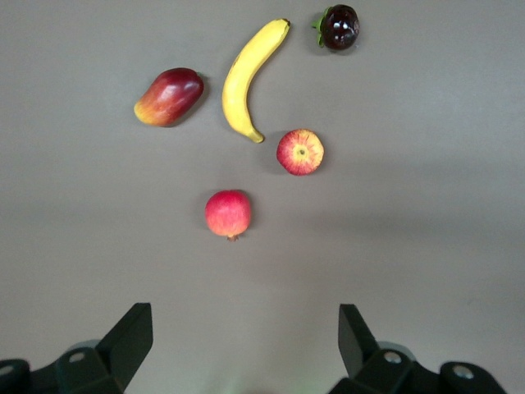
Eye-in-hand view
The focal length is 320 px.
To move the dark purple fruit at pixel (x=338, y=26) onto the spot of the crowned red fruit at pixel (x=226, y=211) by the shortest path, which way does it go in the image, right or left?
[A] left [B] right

A

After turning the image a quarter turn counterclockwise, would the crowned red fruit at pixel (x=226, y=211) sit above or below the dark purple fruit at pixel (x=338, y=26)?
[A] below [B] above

A

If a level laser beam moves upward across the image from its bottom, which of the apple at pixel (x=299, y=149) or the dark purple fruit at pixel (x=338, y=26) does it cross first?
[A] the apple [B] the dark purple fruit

A

